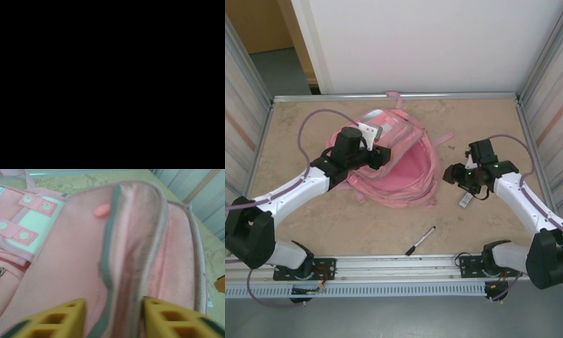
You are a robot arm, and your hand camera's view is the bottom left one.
Depth reading at the spot at pixel (x=71, y=193)? Tell me briefly.
Answer:
Roughly 0.409 meters from the viewpoint.
please estimate depth for the spot at pixel (x=69, y=186)
Tell me briefly.
Answer:
It's about 0.418 meters away.
Out of the spot at pixel (x=211, y=299) and the spot at pixel (x=218, y=258), which one is the farther away? Tell me briefly.
Answer:
The spot at pixel (x=218, y=258) is further.
Verify: the spot at pixel (x=68, y=313) has smaller depth from the camera than the spot at pixel (x=51, y=179).
Answer:
Yes
